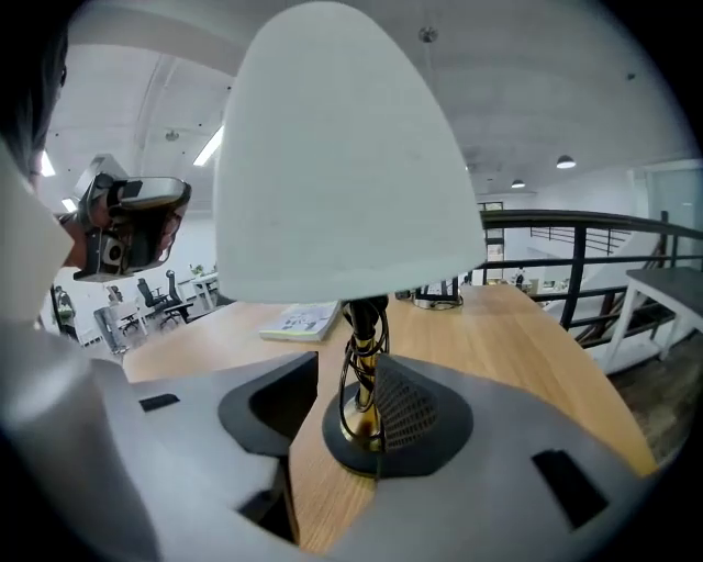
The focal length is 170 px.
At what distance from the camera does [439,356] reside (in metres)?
0.27

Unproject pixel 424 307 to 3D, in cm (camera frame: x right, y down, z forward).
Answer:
(21.0, 8.6, 44.3)

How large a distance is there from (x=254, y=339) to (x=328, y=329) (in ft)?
0.71

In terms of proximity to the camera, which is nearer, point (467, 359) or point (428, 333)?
point (467, 359)

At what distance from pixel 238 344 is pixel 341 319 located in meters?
0.30

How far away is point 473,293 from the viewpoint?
46.3 cm

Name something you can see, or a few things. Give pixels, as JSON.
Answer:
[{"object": "brass stem", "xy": [360, 407]}, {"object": "dark cord", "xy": [383, 328]}]

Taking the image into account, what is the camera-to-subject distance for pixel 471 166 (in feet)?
12.79

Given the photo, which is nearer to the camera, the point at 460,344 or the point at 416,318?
the point at 460,344

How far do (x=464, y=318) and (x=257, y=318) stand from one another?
0.64 meters

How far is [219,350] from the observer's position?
36.8 centimetres

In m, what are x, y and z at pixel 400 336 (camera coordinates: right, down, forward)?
(0.112, 0.132, 0.352)

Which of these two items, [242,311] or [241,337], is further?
[242,311]

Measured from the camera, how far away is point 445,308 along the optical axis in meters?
0.42

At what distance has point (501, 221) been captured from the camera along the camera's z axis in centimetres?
53.5

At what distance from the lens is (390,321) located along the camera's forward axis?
16.58 inches

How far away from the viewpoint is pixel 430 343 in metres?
0.31

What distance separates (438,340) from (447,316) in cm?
10.1
